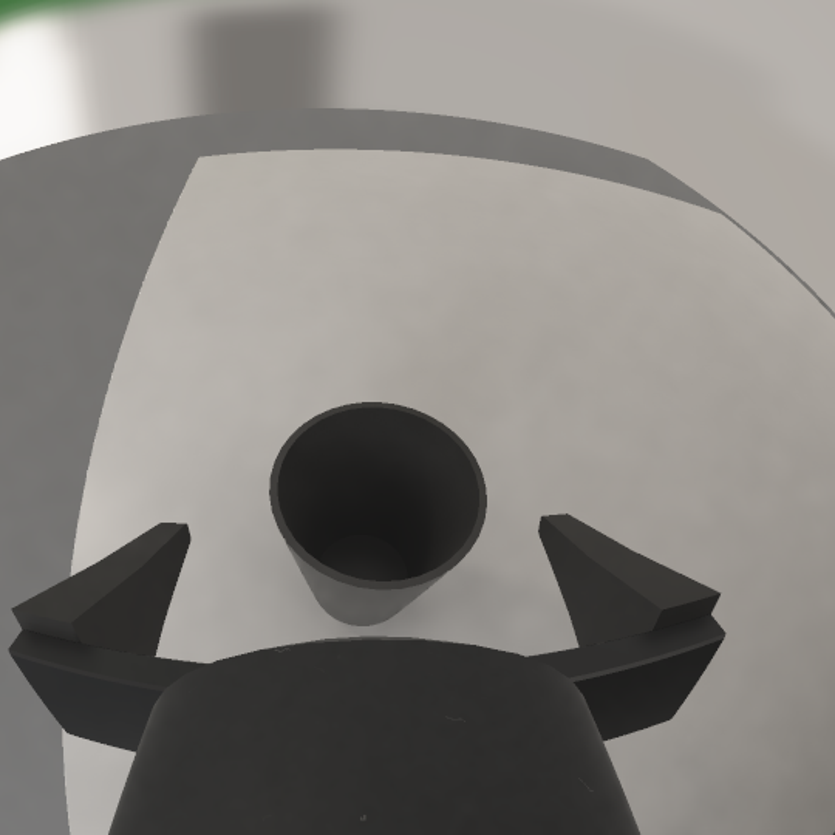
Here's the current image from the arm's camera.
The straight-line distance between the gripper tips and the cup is 13.3 cm.
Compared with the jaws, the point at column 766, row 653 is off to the right.
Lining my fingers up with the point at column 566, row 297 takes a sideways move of 23.0 cm to the right.
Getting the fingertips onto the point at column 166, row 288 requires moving 19.6 cm to the left, 4.6 cm up and 34.3 cm forward.
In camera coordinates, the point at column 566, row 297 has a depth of 45.5 cm.
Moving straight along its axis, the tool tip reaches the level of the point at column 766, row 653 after 3.8 cm.
